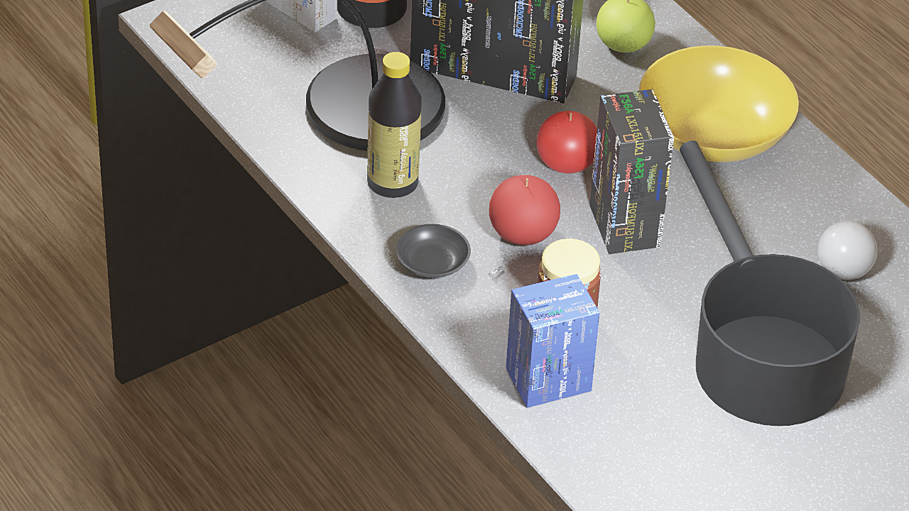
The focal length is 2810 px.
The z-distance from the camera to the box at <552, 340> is 2.96 m.
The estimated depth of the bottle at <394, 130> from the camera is 3.18 m.
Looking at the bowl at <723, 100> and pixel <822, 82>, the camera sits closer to the bowl at <723, 100>.
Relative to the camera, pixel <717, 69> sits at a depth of 3.39 m.
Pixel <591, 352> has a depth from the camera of 3.00 m.
